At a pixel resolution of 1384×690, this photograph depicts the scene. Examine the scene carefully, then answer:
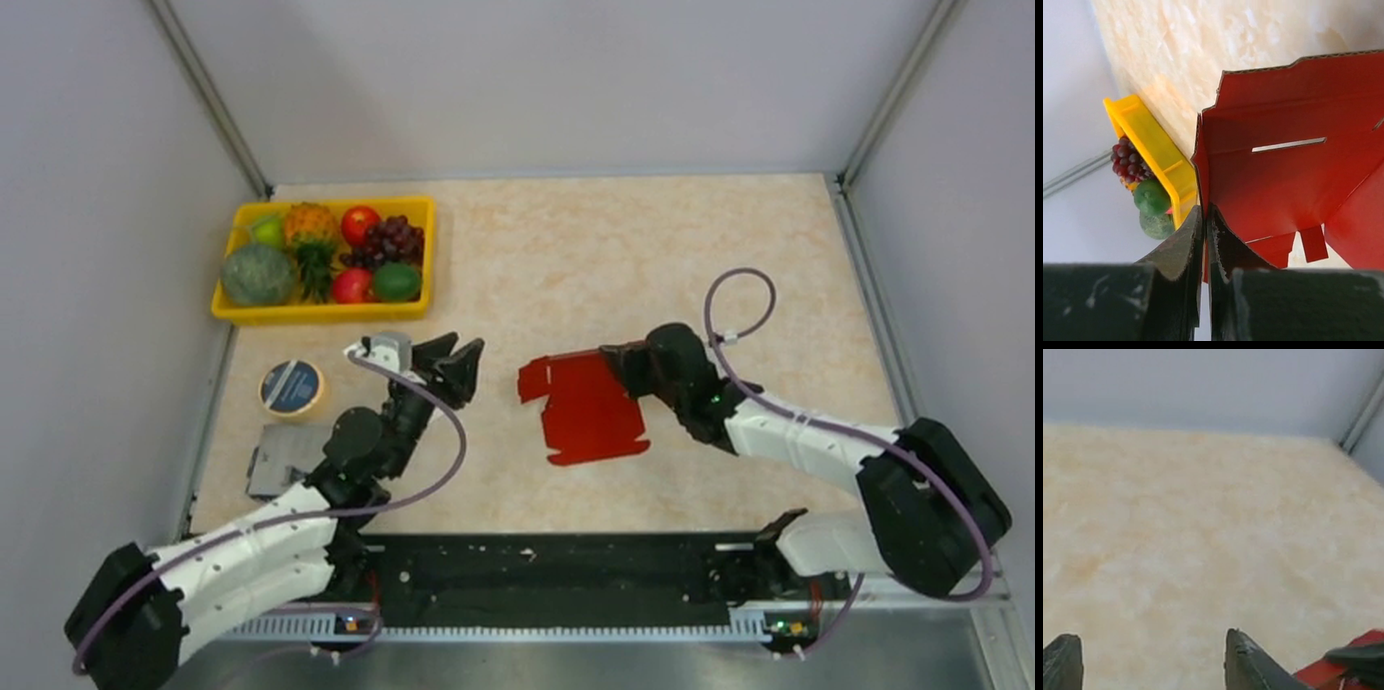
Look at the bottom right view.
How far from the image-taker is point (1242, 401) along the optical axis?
0.82 metres

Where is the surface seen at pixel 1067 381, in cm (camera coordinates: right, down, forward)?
(-17.5, -16.3, 65.2)

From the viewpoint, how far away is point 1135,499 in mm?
591

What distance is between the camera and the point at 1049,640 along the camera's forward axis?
1.301 ft

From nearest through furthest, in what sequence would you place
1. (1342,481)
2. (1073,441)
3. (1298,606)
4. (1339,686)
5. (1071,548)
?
(1339,686), (1071,548), (1298,606), (1073,441), (1342,481)

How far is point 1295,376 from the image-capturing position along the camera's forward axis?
844 mm

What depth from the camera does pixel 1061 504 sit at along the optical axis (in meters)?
0.54

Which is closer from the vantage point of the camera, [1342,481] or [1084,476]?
[1084,476]

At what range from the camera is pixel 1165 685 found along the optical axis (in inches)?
15.91

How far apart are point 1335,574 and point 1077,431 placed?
0.35 meters

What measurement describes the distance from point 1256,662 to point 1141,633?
0.34 m

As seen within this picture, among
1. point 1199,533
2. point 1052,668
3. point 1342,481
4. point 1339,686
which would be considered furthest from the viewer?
point 1342,481

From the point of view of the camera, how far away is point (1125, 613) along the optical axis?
449 millimetres

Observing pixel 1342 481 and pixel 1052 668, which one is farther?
pixel 1342 481

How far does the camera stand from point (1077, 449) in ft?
2.07

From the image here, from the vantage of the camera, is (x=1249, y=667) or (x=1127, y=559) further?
(x=1127, y=559)

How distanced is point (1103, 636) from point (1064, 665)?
31.7 centimetres

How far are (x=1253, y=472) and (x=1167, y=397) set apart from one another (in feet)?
0.50

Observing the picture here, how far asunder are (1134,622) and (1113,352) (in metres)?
0.36

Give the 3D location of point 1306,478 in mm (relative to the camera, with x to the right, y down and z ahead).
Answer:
(126, -56, 790)

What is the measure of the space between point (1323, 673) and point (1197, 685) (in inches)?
5.04

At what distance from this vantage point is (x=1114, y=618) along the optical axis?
17.32 inches

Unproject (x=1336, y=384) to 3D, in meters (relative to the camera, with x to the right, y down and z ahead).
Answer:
(0.189, -0.208, 0.902)
